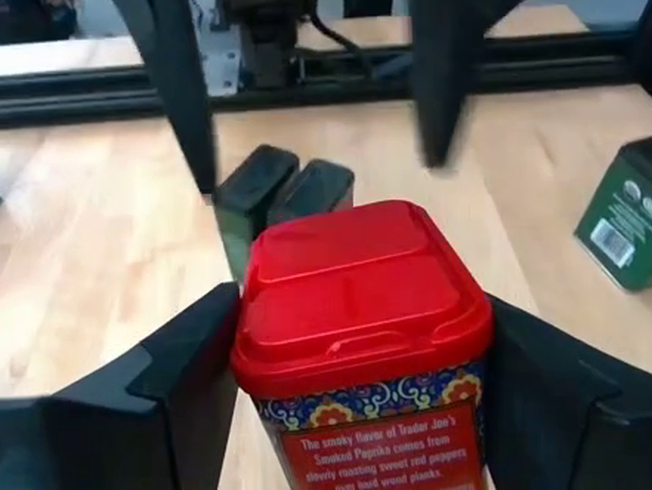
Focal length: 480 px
**How far is the fingertip position from the red-lidded tin @ column 361, row 350?**
1.2 inches

